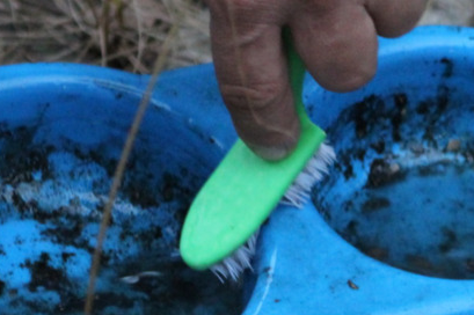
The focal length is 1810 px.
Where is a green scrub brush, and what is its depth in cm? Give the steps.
Location: (253, 192)
Edges: (195, 266), (303, 63)
Apparent span = √((303 − 195)² + (266 − 63)²) = 230 px
Real span ≈ 7.5 cm
Distance = focal length × real span / apparent span = 1810 × 7.5 / 230 = 59.0 cm
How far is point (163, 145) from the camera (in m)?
0.642
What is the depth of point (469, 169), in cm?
67.0
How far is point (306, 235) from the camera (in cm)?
59.0
